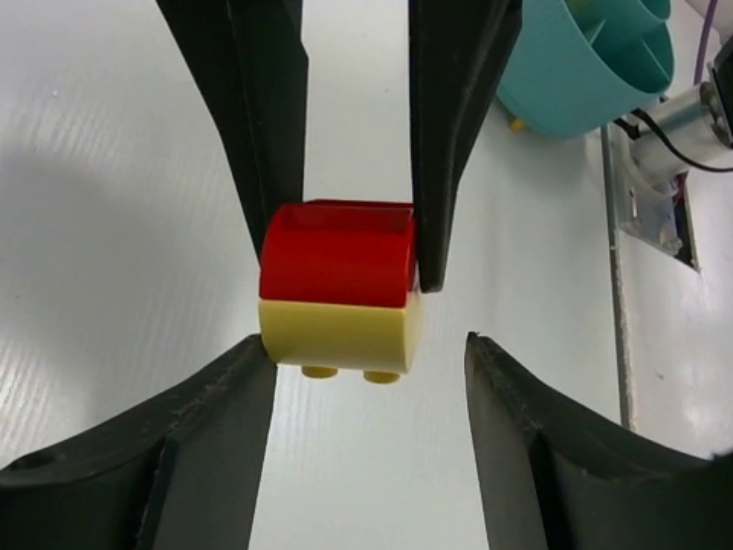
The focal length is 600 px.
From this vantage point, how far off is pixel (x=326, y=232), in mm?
129 mm
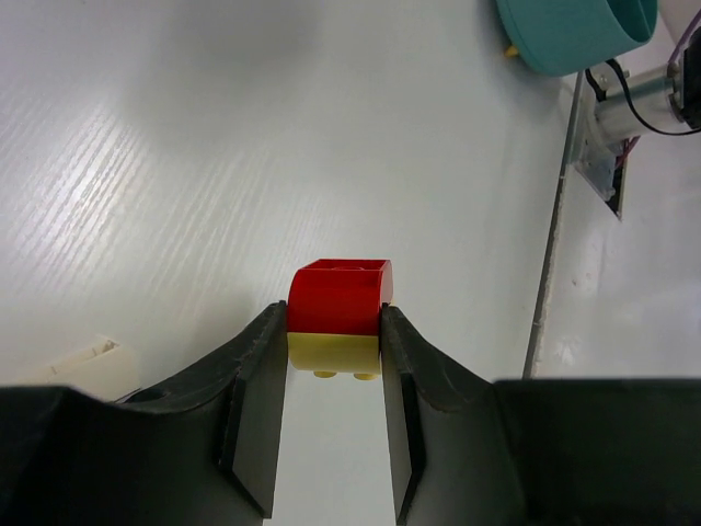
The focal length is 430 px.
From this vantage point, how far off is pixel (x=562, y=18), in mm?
356 mm
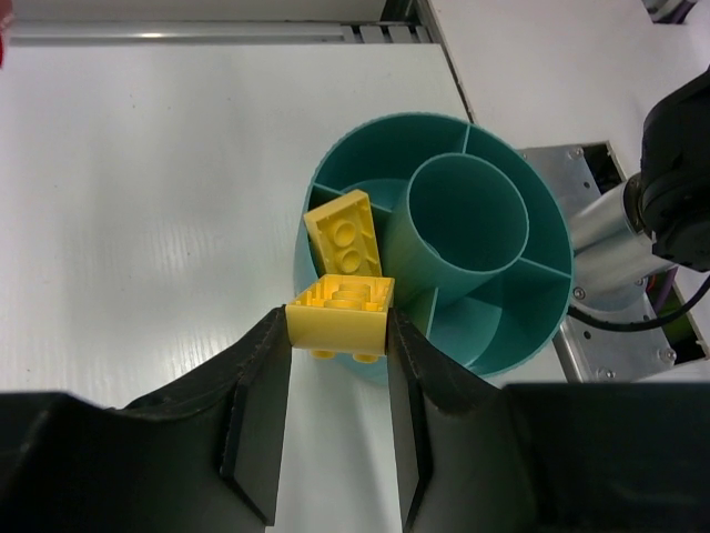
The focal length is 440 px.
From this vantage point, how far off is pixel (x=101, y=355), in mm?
251 mm
